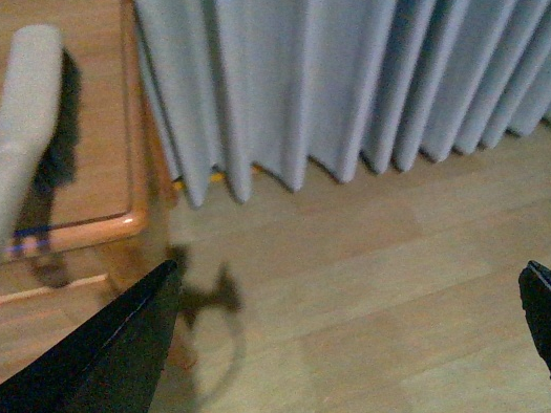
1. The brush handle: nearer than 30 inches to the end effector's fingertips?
Yes.
